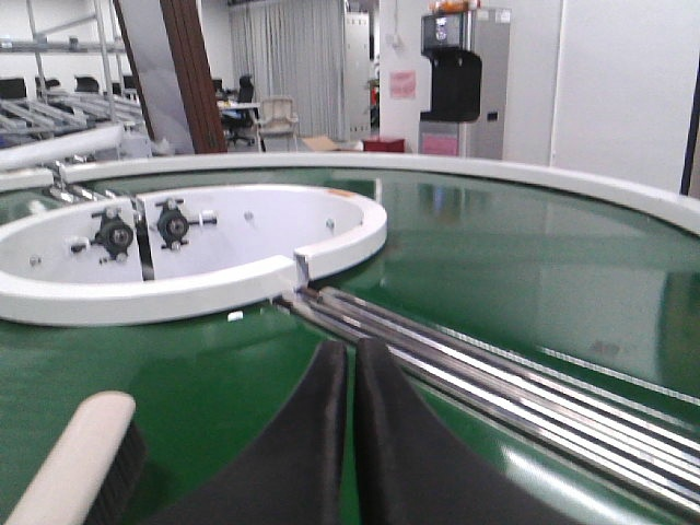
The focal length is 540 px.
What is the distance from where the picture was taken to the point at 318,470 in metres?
0.074

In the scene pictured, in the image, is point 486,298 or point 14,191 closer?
point 486,298

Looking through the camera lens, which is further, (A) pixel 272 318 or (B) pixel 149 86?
(B) pixel 149 86

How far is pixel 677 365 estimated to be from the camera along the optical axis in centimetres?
49.6

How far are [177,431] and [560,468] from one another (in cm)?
27.9

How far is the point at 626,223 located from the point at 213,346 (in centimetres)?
75.0

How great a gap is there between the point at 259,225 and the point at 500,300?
2.071 ft

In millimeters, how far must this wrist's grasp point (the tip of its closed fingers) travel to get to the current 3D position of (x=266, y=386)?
375

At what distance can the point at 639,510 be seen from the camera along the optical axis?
1.088 feet

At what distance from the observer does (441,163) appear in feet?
4.863

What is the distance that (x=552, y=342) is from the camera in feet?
1.782

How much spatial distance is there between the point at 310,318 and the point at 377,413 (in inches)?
20.88

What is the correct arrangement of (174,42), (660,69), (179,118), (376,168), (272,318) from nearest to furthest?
(272,318) → (376,168) → (174,42) → (179,118) → (660,69)

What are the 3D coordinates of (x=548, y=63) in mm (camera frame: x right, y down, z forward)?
(1214, -1111, 3373)

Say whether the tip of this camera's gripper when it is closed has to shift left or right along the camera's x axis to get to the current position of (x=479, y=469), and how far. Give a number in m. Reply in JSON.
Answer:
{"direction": "right", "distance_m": 0.018}

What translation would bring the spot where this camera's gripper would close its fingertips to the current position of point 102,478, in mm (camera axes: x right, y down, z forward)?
(-140, 102, 186)

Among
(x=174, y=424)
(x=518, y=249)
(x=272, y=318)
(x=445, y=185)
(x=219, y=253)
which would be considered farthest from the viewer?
(x=445, y=185)

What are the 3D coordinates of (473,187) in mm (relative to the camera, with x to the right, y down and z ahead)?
(291, -135, 1299)

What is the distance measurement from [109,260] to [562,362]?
831mm

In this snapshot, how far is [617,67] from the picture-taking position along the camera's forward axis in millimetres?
3116

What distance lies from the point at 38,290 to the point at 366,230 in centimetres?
42.6

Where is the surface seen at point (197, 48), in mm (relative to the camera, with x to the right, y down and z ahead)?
(-554, -704, 1967)

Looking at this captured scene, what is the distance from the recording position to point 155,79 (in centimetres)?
213.9

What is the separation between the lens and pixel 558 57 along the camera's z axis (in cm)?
333.0

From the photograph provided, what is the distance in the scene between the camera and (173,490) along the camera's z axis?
36.0 cm

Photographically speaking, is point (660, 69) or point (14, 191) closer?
point (14, 191)

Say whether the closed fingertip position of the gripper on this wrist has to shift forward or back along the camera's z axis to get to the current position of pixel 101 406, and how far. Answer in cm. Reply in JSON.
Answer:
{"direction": "forward", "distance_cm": 23.0}
